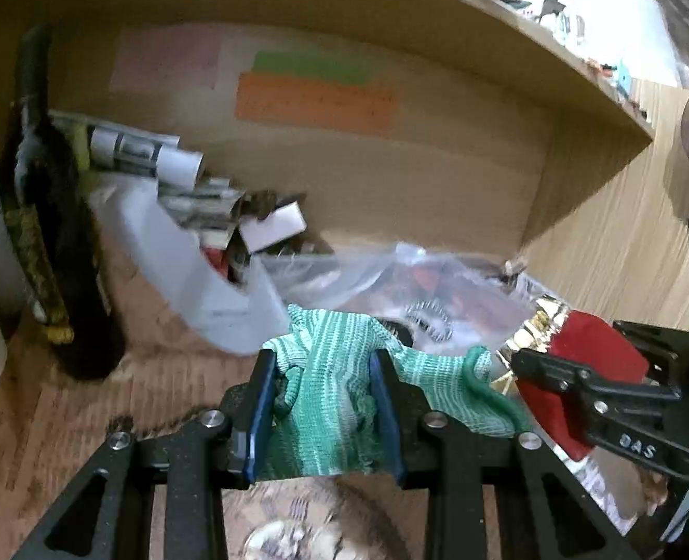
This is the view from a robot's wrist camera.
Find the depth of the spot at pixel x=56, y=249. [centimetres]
That's 15.7 centimetres.

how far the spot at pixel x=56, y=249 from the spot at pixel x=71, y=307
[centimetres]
4.9 centimetres or so.

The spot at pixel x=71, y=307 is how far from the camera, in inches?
Close to 7.1 inches.

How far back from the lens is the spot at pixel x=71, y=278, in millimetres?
It's roughly 176 millimetres from the lens.

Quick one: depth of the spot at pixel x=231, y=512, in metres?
The camera is 0.149 metres from the spot at pixel x=231, y=512.

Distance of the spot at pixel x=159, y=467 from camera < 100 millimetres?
Yes.

